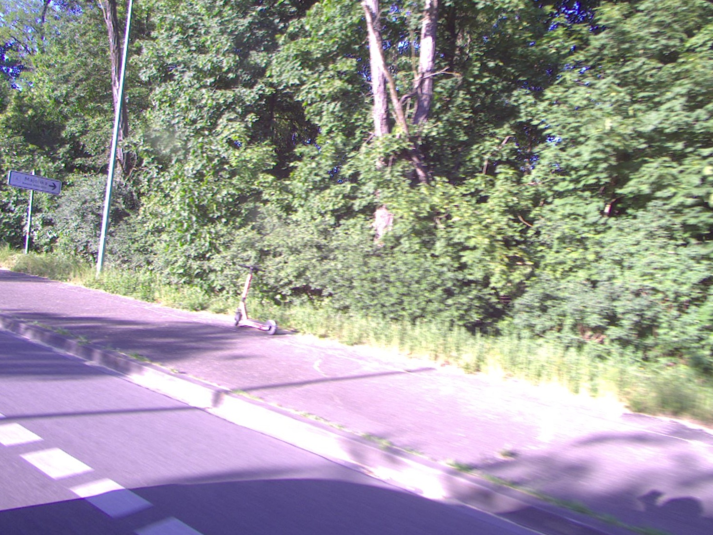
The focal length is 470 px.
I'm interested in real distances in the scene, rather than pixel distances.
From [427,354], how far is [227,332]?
3.68 m

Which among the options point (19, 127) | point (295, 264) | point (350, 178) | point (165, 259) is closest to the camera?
point (295, 264)

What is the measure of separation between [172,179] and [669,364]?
1374 cm

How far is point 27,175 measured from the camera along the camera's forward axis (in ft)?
62.8

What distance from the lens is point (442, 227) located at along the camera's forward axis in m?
9.54

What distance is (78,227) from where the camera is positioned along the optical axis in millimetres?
16255

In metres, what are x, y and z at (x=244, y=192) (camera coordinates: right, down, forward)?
(-3.13, -2.02, 13.48)

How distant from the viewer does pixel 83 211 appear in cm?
1571

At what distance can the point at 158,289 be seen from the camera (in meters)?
11.7

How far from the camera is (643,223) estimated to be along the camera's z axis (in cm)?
850

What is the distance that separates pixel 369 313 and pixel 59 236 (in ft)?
46.5

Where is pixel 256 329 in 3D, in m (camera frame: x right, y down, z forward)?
(-1.94, 1.17, 9.32)

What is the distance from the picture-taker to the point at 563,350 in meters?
7.64

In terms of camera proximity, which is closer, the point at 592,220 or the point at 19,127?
the point at 592,220

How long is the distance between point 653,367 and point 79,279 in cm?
1401

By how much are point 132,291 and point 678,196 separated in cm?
1249

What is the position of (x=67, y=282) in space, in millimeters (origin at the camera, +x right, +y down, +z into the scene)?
(-8237, 431, 13814)

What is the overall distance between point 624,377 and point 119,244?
46.8 ft

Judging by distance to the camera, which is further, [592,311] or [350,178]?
[350,178]

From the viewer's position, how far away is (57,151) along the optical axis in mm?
22470

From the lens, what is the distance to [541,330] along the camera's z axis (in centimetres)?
812

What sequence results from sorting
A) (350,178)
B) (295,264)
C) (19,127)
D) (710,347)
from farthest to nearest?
(19,127) > (350,178) > (295,264) > (710,347)

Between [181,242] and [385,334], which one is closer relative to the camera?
[385,334]
